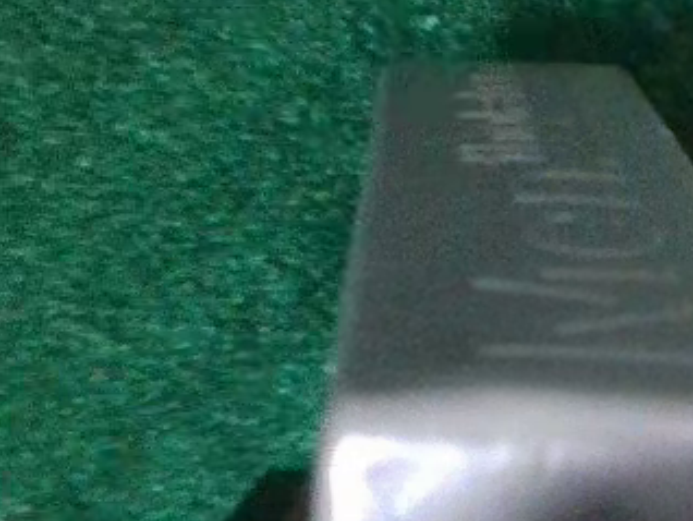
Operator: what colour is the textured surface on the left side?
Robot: Green, with lighter flecks
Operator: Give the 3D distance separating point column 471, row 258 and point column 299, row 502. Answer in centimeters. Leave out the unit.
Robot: 2.7
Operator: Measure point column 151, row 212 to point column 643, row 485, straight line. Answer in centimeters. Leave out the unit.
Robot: 11.4
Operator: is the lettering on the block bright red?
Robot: No, the lettering is a pale grey or whitish colour.
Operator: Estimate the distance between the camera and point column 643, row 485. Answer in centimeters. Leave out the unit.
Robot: 7.8
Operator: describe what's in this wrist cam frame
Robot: A blurry close-up of a grey, metallic-looking block with pale lettering on its face, next to a mottled green textured surface.
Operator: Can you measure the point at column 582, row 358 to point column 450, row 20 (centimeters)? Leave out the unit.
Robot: 9.6
